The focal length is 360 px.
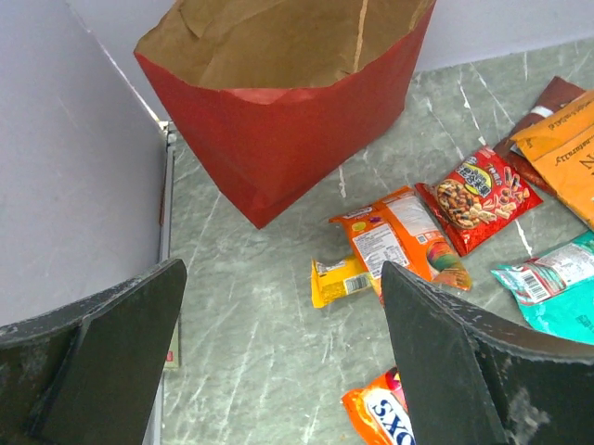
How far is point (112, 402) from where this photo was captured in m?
0.087

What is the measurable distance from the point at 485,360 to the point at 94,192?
0.490 metres

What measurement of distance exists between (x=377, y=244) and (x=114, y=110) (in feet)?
1.406

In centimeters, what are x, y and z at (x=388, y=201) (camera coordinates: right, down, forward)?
(12.8, -3.2, 50.5)

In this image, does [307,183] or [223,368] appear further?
[307,183]

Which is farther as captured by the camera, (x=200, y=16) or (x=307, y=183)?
(x=307, y=183)

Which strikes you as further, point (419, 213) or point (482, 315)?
point (419, 213)

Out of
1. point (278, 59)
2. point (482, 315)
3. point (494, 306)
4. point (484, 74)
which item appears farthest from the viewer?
point (484, 74)

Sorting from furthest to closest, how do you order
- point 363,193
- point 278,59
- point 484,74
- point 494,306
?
point 484,74
point 363,193
point 278,59
point 494,306

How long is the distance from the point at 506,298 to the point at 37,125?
1.910 feet

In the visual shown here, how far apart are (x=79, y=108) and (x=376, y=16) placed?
38.5 cm

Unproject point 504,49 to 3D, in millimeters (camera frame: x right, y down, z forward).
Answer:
(359, -302, 618)

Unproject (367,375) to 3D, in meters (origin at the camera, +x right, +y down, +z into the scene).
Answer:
(0.087, 0.186, 0.445)

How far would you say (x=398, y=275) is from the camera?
120 millimetres

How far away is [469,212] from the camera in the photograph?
0.481m

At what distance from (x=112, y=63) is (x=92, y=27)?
0.190 ft

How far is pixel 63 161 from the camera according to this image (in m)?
0.411

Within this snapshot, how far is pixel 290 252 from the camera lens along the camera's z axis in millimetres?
530

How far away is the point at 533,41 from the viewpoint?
0.611m

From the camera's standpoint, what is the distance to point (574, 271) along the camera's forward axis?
424 millimetres

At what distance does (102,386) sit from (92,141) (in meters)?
0.471

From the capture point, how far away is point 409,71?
1.442ft

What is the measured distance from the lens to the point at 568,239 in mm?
474
